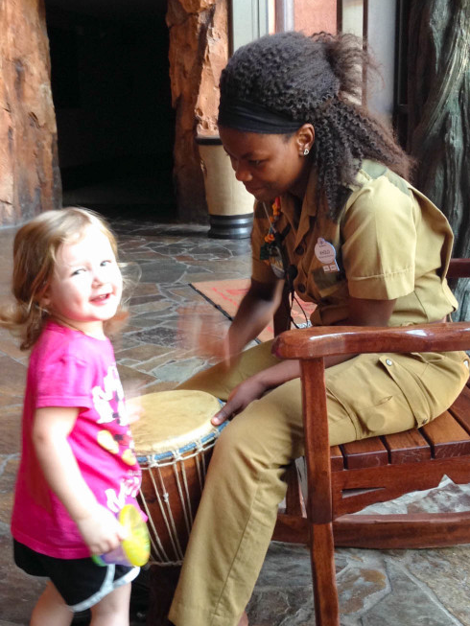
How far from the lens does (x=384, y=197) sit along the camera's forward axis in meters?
2.00

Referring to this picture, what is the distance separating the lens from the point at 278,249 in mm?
2358

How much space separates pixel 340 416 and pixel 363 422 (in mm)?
56

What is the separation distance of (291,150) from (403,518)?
1152mm

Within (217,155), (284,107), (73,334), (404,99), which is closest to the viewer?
(73,334)

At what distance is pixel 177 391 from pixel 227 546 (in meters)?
0.43

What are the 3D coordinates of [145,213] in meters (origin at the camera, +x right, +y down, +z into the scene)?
(-1.01, -1.13, 10.04)

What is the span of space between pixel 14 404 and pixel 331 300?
7.34 ft

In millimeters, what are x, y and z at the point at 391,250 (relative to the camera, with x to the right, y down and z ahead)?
(344, -137, 1959)

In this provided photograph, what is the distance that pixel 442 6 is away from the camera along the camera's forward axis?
10.9ft

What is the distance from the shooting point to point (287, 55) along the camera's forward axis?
2028 millimetres

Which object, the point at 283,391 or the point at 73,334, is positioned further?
the point at 283,391

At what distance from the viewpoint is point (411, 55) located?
3462 mm

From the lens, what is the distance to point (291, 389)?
2.02m

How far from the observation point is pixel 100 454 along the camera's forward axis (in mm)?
1729

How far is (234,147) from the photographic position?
6.73 ft

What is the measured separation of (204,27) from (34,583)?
24.0 ft

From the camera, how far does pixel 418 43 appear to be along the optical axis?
11.2 feet

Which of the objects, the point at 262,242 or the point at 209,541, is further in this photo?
the point at 262,242

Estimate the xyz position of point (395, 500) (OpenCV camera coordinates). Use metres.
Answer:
(0.53, 0.62, 2.98)

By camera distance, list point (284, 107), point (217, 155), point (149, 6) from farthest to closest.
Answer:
point (149, 6) > point (217, 155) > point (284, 107)

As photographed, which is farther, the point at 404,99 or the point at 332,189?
the point at 404,99

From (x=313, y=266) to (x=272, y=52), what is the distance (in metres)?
0.50
